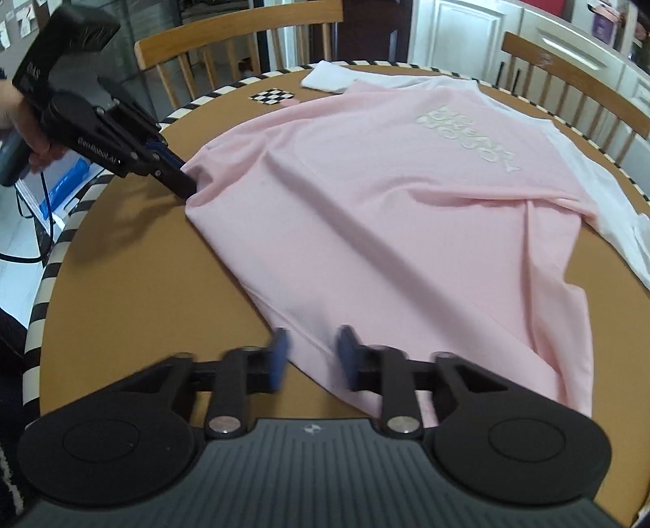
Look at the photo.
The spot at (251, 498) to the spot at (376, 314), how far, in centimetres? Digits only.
15.2
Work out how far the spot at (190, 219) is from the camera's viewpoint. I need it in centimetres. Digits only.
23.6
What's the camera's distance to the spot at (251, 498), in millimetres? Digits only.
37
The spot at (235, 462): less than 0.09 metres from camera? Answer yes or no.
yes
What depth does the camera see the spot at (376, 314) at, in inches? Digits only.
7.1
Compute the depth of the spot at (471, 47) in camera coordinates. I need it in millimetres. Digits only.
837
